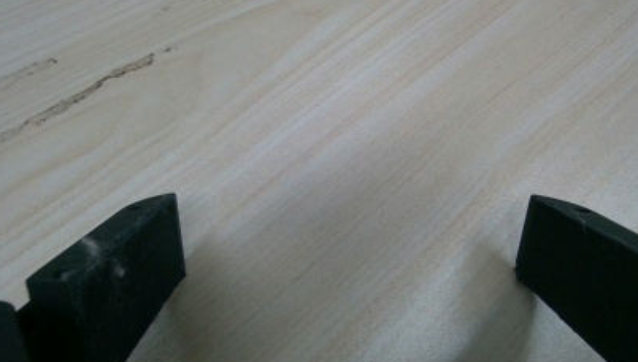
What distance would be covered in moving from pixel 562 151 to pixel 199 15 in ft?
0.500

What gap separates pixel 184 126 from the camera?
0.122 m

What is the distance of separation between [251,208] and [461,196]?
0.067 m

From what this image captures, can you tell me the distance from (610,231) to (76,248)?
3.88 inches

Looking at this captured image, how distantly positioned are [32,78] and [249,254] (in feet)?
0.376

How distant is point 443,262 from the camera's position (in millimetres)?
101

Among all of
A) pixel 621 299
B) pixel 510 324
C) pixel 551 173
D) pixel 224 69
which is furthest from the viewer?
pixel 224 69

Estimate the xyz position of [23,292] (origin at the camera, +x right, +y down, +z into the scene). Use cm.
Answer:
(-8.2, 3.1, 9.4)

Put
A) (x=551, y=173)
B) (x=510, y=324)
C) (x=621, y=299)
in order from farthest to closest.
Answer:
(x=551, y=173)
(x=510, y=324)
(x=621, y=299)

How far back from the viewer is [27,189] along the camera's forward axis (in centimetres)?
11.1

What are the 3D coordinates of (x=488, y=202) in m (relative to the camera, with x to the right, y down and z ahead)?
(0.054, 0.007, 0.109)

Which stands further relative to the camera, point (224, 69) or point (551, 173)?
point (224, 69)

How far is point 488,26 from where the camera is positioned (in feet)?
0.475

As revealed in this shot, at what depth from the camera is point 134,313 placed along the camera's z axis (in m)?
0.065

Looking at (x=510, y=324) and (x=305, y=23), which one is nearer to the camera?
(x=510, y=324)

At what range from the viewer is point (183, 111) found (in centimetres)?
12.5

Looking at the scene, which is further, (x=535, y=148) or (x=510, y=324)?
(x=535, y=148)

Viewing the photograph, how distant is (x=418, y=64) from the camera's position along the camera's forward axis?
0.443 feet

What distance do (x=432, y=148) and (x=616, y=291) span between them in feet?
0.214

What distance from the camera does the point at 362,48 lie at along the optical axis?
139 millimetres

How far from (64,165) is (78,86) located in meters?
0.035

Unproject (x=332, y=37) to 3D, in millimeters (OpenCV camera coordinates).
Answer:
(6, -59, 142)

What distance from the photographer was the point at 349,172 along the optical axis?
0.373 feet
